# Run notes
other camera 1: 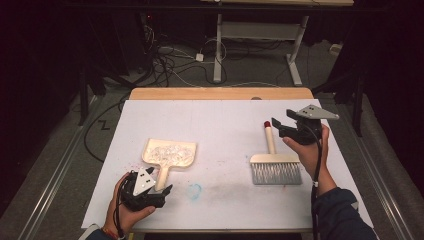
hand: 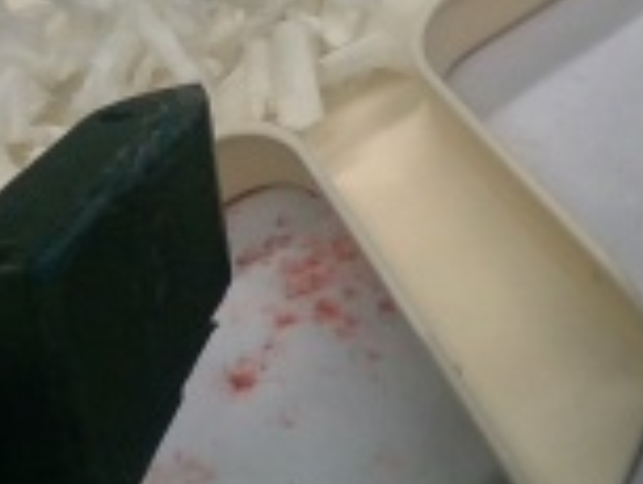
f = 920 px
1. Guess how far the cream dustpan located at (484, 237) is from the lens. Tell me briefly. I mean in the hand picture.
It's roughly 15.0 cm from the lens.
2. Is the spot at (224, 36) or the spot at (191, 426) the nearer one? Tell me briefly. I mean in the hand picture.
the spot at (191, 426)
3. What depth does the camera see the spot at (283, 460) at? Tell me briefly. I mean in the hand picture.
Approximately 14.3 cm.
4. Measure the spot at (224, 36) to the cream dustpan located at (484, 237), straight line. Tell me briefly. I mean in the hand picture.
Best guess: 6.3 cm.
